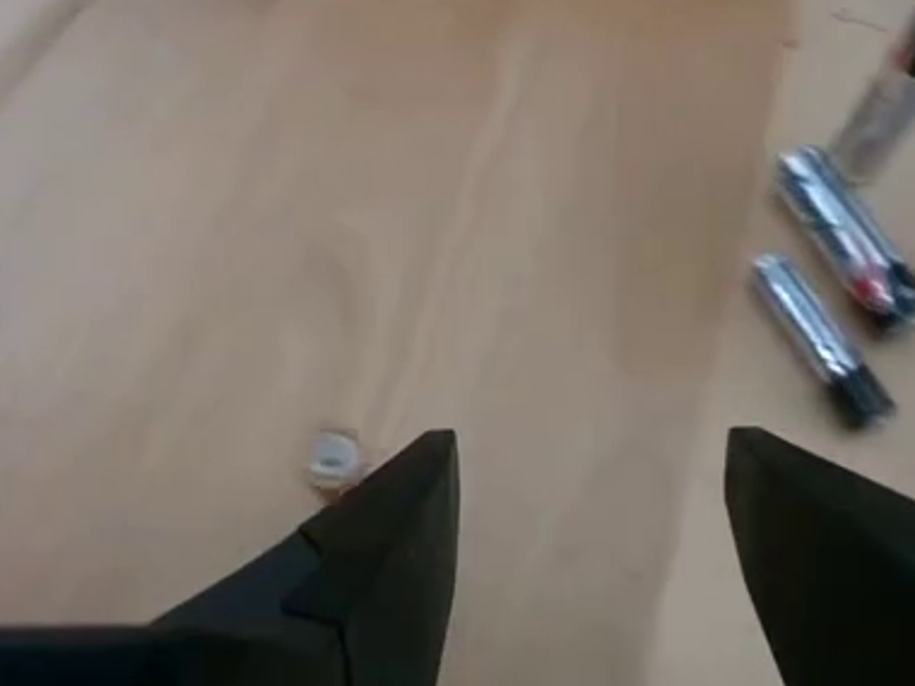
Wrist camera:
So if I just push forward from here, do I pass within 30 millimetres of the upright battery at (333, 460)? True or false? False.
